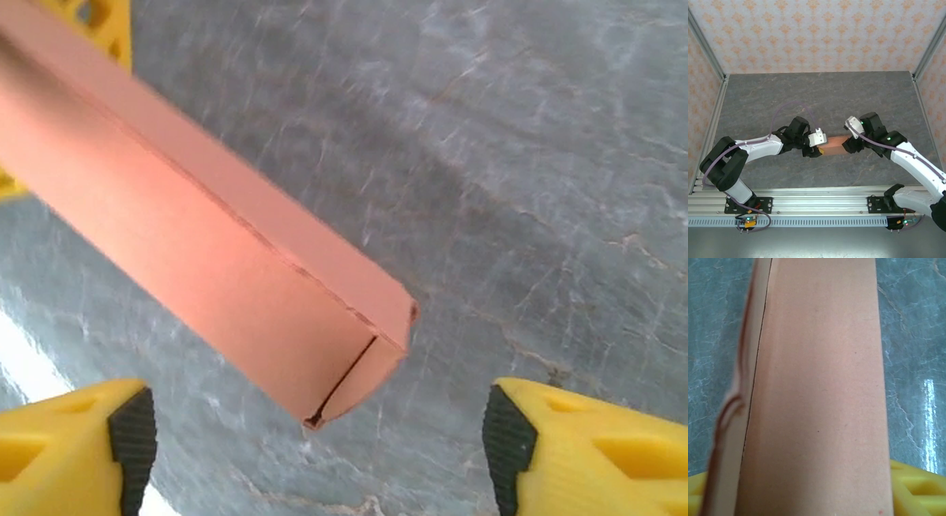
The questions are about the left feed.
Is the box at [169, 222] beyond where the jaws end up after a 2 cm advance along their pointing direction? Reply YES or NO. YES.
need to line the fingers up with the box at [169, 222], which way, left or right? Left.
